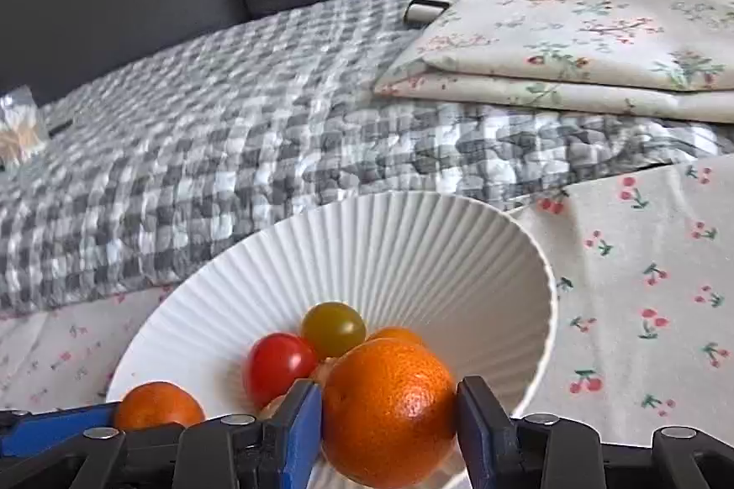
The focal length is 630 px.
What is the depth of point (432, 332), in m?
0.289
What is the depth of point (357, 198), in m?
0.355
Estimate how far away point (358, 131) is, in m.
0.411
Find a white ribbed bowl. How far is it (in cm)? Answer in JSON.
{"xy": [437, 265], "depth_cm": 30.9}
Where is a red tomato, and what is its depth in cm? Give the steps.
Pixel: (278, 360)
Opposite edges: (245, 386), (306, 341)
Apparent size = sqrt((306 - 245)**2 + (386 - 341)**2) = 76 px
Actual size ~ 3.6 cm
Distance = focal length * actual size / apparent size = 630 * 3.6 / 76 = 29.8 cm
